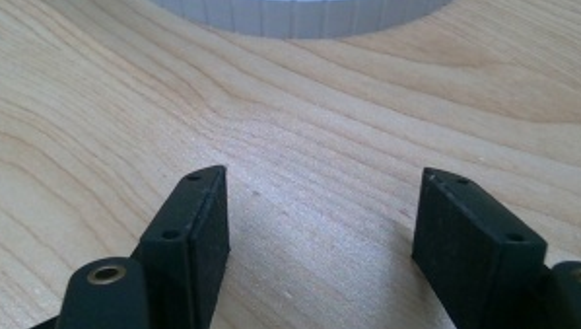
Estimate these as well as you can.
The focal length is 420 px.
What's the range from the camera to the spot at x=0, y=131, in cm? 12.6 cm.
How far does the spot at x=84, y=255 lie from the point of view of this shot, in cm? 10.6 cm.
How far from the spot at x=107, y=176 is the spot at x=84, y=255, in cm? 2.4 cm.
